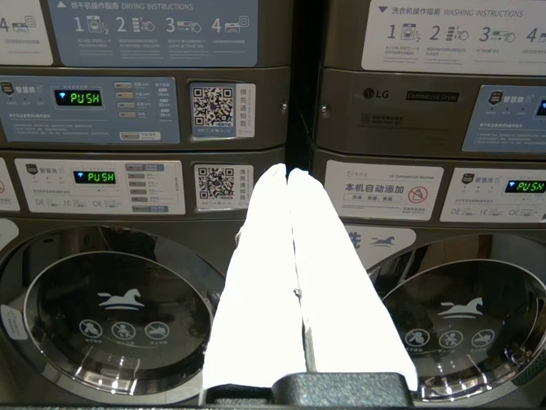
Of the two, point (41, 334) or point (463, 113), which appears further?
point (41, 334)

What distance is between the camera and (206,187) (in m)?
0.676

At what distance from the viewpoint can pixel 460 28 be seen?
549mm

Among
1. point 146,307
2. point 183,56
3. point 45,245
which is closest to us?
point 183,56

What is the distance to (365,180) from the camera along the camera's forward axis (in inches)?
26.48

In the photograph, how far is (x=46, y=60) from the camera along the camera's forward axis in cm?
54.8

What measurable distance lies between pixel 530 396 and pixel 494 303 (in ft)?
1.193

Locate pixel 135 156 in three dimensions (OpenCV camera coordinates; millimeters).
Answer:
(-226, -79, 634)

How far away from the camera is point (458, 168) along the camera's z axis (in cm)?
66.0

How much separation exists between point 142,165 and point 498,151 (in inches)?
22.61

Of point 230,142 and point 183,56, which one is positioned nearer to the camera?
point 183,56

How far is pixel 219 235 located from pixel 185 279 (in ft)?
0.442

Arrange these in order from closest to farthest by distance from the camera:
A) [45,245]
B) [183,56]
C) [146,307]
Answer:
[183,56] → [45,245] → [146,307]

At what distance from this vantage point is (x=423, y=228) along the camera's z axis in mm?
722

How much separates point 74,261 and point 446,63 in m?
0.739

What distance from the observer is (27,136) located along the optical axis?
607 millimetres

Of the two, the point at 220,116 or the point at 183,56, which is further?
the point at 220,116

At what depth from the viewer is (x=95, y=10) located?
52.1 centimetres

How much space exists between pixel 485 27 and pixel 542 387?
0.898 meters

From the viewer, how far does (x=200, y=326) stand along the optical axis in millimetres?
863

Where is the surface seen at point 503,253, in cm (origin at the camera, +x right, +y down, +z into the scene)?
(43.7, 9.2, 77.1)

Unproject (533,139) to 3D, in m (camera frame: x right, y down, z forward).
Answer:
(0.407, -0.102, 0.638)

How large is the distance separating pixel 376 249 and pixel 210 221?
1.027 ft
